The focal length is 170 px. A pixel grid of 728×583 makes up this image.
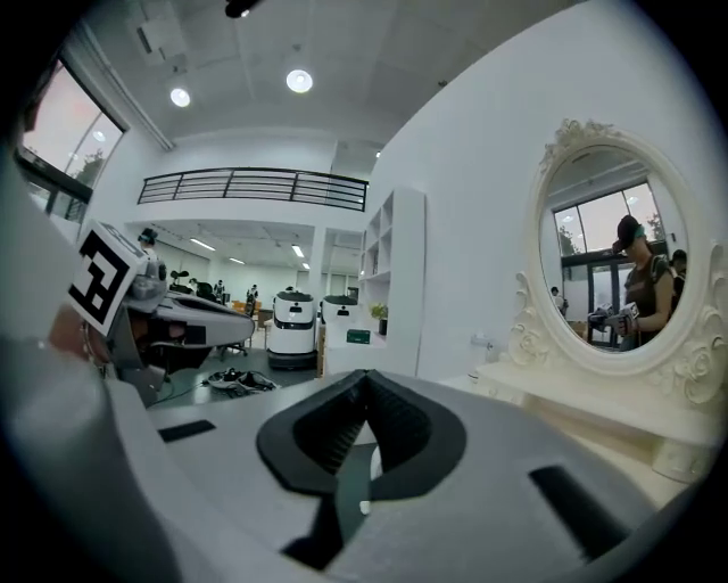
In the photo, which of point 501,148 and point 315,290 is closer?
point 501,148

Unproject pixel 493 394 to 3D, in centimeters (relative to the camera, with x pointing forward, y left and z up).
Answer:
(38.5, -38.0, -32.5)

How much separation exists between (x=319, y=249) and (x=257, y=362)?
2175 mm

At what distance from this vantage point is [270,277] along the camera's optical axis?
5.278 metres

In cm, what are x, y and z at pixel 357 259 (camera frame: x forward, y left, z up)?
(516.5, 22.3, 80.9)

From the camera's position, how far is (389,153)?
220.5 centimetres

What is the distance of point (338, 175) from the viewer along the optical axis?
133.60 inches

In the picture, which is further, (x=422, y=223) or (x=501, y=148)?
(x=422, y=223)

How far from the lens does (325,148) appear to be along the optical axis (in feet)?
11.442

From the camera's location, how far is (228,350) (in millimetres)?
2297

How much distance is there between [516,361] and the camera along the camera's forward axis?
0.426 meters

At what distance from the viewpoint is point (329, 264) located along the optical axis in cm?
538.0

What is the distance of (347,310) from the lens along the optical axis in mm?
2350

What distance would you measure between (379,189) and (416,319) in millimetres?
2262

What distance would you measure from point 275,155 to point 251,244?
7.765ft

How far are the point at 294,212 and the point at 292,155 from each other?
63.85 inches

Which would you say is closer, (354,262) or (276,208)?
(276,208)
